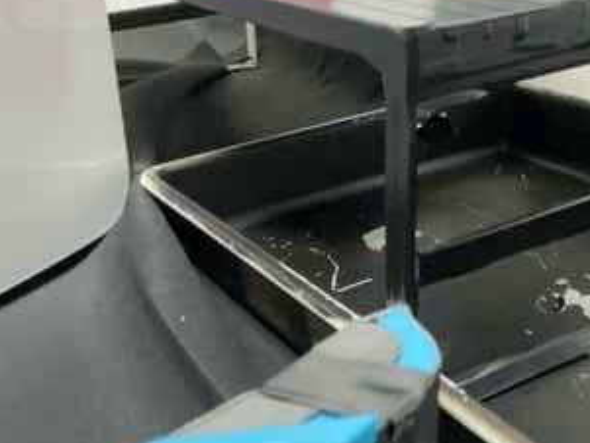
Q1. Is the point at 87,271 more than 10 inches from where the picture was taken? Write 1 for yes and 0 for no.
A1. 1

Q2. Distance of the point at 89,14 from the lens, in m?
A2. The camera is 0.442 metres from the point at 89,14.

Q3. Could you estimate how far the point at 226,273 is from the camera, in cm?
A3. I'd say 41.5 centimetres.

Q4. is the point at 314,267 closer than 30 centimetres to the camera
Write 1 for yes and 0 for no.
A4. 0

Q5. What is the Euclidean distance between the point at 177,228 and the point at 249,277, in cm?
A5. They're about 6.9 centimetres apart.

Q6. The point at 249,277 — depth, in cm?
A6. Its depth is about 39.5 centimetres.

